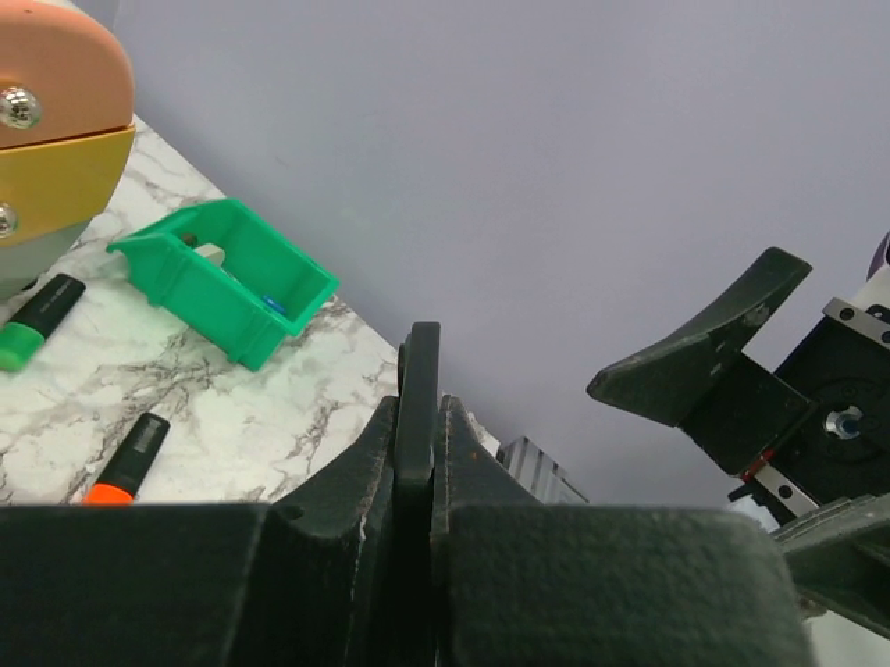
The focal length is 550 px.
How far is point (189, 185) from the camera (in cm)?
65.9
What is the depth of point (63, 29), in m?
0.276
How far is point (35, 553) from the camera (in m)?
0.032
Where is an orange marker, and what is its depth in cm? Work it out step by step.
Location: (118, 482)
Endpoints: (113, 454), (145, 475)
Span in the image = √((145 − 113)² + (475 − 454)²) = 38 px
Real span ≈ 2.7 cm
Depth = focal length × real span ÷ span in the image = 550 × 2.7 ÷ 38 = 39.1 cm
